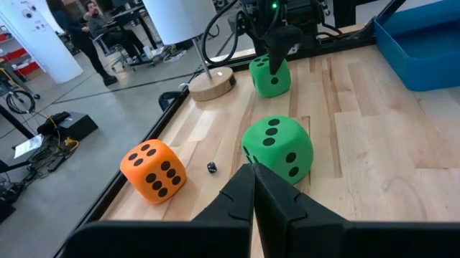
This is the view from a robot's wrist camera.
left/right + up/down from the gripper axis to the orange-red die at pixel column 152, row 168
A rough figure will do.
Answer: Left by 13cm and down by 12cm.
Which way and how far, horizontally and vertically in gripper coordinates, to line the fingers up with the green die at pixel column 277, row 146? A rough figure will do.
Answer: Right by 5cm and down by 7cm.
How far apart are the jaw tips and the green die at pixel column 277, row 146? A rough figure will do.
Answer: About 20cm.
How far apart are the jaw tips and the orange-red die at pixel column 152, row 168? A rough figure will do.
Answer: About 29cm.
